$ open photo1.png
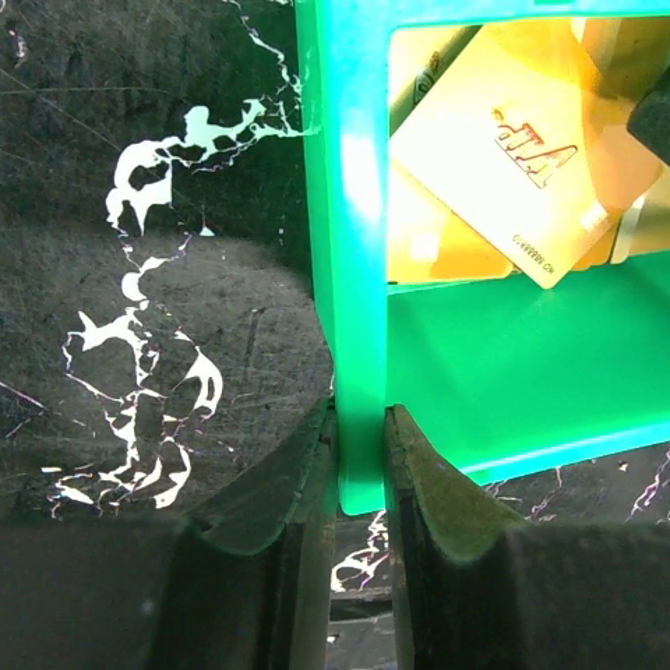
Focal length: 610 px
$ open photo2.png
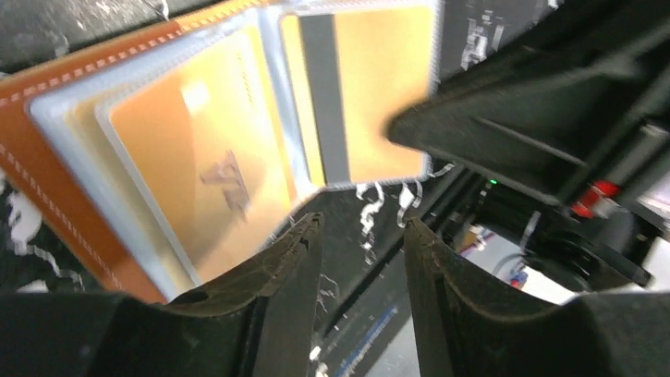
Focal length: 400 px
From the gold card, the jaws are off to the right as seen in the photo.
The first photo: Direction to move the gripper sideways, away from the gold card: left.
